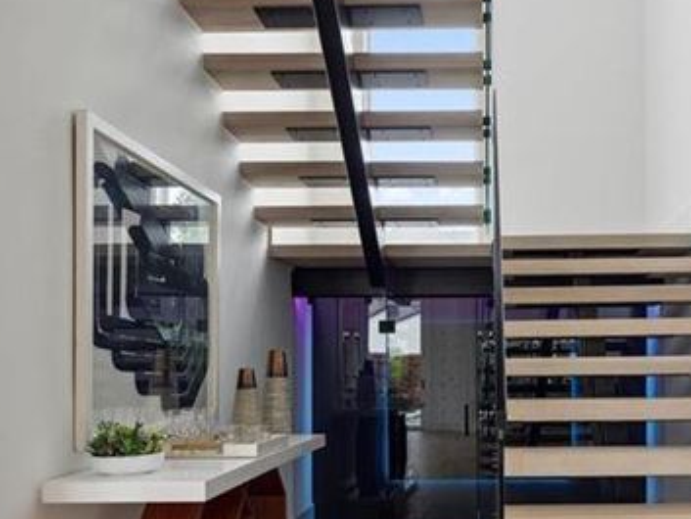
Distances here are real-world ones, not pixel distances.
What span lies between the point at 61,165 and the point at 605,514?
1.98m

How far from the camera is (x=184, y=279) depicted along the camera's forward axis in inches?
157

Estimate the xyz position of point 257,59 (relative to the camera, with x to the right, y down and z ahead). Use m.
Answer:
(-0.37, -0.88, 4.40)

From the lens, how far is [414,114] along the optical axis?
474 cm

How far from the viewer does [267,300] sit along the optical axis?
5561mm

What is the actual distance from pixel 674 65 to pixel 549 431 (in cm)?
241

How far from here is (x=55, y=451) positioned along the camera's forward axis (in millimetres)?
2951

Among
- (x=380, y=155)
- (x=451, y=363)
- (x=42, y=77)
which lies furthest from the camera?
(x=451, y=363)

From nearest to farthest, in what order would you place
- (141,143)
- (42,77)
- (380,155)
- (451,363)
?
1. (42,77)
2. (141,143)
3. (380,155)
4. (451,363)

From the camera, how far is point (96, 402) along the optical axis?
126 inches

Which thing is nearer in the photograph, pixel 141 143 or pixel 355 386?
pixel 141 143

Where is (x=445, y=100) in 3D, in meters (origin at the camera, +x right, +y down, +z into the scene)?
(0.52, -0.80, 4.87)

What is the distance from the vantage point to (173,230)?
3893 mm

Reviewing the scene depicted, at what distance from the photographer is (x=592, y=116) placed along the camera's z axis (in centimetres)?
688

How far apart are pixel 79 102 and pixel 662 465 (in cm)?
222

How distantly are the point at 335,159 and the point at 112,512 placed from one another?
90.2 inches

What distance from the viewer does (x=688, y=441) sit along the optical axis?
187 inches

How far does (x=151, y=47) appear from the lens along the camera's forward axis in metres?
3.83

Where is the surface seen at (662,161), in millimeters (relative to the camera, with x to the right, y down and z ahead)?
(2115, -653, 6153)

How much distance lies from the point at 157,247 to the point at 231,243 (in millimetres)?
1117

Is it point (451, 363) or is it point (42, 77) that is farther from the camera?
point (451, 363)

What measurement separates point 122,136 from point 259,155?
5.34 ft

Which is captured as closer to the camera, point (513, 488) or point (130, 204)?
point (130, 204)
